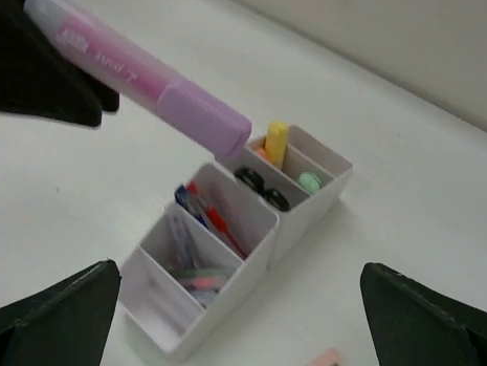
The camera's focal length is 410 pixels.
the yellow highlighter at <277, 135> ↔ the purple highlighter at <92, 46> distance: 11 inches.
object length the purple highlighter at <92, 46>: 5 inches.
